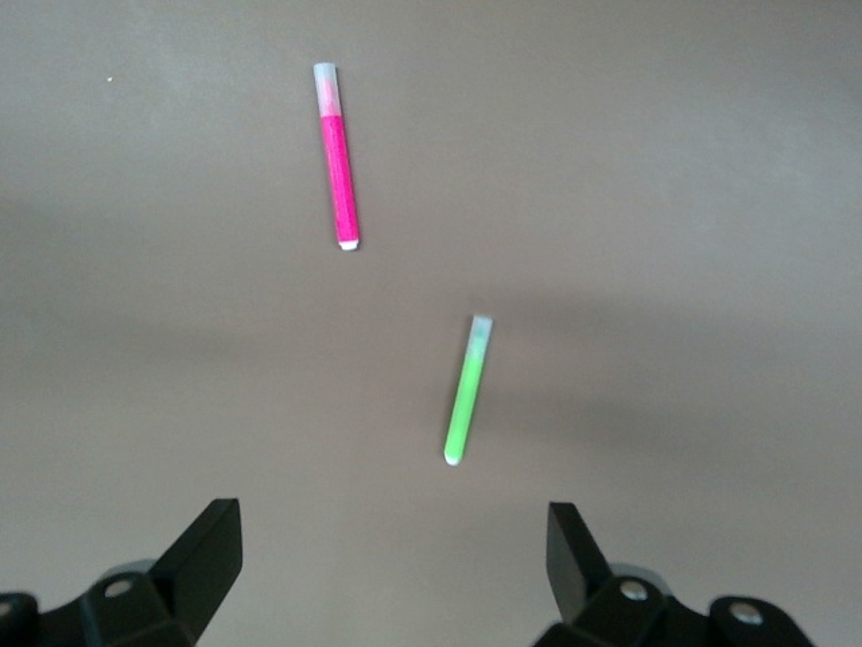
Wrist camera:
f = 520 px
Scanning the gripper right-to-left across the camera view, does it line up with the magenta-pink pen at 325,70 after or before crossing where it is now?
After
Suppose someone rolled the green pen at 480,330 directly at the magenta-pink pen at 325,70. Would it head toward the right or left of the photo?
Left
